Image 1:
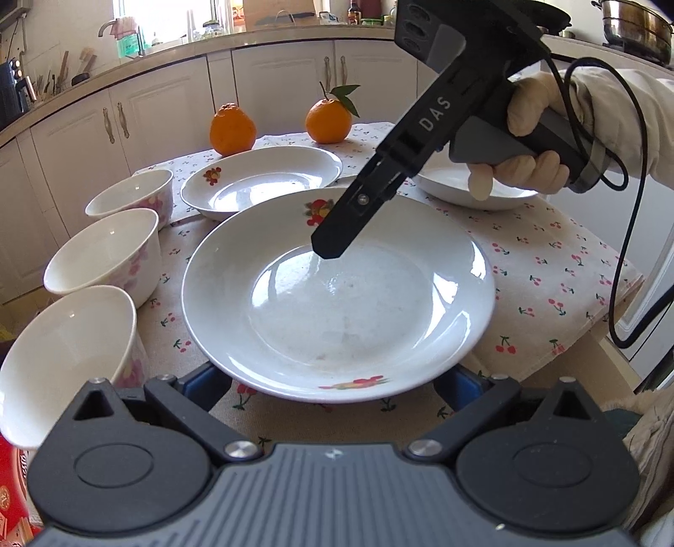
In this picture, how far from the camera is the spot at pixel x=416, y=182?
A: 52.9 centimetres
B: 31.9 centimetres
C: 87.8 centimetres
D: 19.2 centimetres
B
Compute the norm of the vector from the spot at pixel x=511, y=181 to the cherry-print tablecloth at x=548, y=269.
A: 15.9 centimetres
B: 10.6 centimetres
B
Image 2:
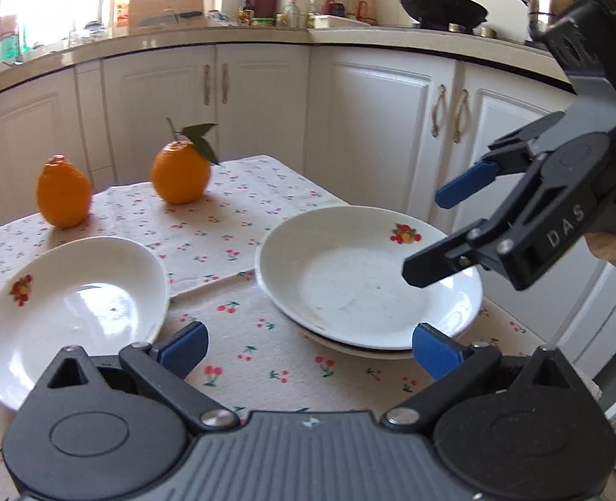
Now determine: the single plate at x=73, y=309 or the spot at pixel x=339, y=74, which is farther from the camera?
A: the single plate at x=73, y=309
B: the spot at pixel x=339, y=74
B
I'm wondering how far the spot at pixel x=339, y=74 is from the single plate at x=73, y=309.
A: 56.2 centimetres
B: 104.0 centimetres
B
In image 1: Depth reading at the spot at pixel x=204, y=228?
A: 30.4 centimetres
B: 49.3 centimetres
A
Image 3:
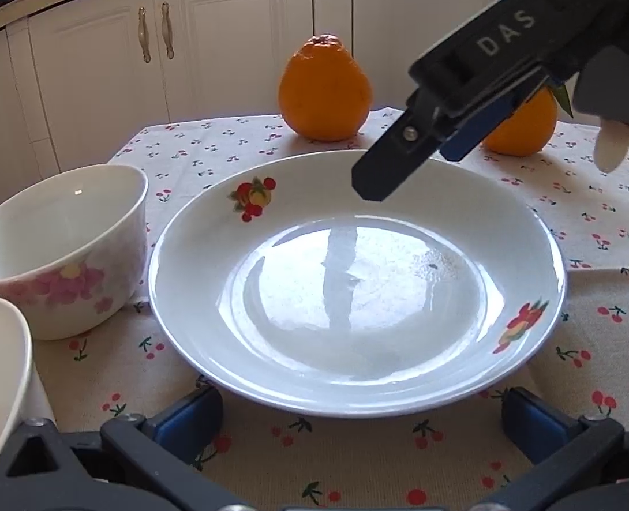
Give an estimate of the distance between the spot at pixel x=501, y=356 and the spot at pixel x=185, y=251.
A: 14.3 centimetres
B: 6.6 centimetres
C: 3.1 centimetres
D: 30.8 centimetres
A
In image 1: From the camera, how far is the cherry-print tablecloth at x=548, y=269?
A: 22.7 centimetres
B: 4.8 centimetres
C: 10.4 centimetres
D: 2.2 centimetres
A
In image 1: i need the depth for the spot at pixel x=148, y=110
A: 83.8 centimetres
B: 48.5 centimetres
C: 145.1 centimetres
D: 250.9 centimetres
A
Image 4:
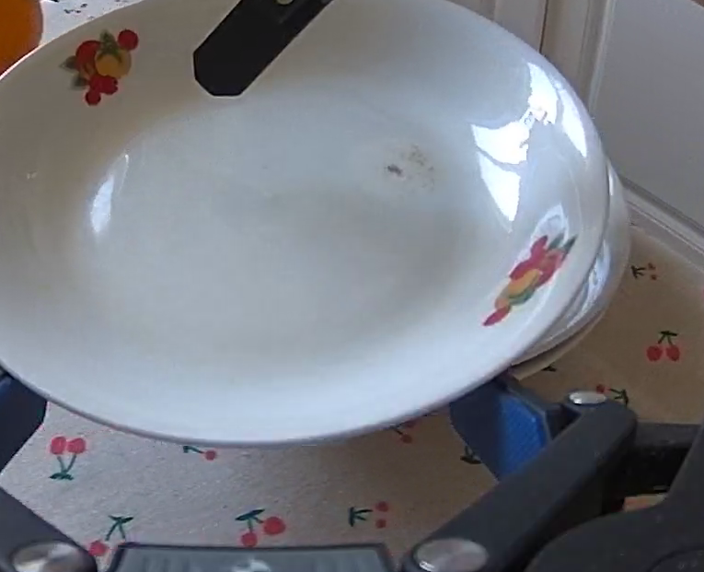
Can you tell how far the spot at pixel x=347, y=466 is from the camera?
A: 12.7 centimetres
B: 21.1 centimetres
B
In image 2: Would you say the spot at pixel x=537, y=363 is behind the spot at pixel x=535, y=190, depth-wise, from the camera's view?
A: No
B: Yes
A
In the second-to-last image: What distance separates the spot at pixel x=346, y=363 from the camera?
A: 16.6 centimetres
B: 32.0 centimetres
A
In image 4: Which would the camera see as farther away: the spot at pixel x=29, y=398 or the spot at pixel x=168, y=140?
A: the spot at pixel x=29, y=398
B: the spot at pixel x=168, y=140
B
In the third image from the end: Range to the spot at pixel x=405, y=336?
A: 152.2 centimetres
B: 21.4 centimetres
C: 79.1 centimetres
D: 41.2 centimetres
B
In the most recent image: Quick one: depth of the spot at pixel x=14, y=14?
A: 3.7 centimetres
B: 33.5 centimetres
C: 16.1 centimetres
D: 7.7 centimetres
B
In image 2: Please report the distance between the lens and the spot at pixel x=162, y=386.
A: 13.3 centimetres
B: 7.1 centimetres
B
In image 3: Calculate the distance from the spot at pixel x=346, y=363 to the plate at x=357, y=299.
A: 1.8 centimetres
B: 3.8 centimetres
B
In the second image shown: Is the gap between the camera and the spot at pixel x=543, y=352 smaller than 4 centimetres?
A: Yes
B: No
B
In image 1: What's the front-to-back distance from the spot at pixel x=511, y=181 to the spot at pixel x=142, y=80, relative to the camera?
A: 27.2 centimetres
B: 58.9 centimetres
B
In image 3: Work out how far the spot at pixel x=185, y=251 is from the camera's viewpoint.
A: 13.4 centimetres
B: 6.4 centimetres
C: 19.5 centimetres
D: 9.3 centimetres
C
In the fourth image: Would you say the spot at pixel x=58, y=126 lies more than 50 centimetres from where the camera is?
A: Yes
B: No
B
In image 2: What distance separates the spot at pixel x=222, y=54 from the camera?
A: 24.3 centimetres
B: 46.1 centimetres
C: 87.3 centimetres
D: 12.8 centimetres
C
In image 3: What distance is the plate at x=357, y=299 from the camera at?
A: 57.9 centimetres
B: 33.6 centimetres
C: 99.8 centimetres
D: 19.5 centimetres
D
